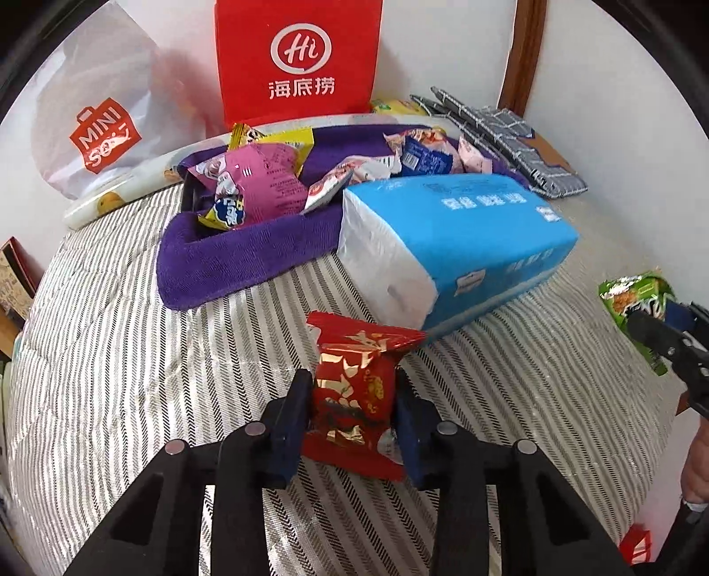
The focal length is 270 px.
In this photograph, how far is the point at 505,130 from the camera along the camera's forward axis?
40.5 cm

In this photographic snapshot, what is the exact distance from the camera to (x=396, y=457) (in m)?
0.097

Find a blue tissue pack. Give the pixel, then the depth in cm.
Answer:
(465,239), 11.4 cm

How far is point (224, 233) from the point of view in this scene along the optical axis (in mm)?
141

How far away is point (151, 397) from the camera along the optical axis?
11.5cm

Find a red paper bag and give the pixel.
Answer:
(301,58)

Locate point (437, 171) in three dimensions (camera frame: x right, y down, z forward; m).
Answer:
(0.079, -0.123, 0.215)

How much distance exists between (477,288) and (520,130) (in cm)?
57.3

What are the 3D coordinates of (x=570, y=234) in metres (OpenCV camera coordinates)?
(0.156, -0.052, 0.140)

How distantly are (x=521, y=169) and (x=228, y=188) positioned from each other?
39.2cm

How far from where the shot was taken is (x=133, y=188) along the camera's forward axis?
232 millimetres

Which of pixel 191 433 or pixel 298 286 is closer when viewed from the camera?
pixel 191 433

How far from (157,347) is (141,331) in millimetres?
21

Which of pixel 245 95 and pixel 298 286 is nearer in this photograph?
pixel 298 286

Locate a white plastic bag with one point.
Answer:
(102,129)

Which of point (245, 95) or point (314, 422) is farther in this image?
point (245, 95)

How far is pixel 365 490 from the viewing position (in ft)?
0.322

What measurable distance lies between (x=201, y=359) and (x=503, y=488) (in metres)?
0.152

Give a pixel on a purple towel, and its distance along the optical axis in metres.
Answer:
[231,262], 0.149 metres

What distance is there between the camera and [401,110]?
0.383 m

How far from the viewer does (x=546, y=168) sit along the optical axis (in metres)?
0.335
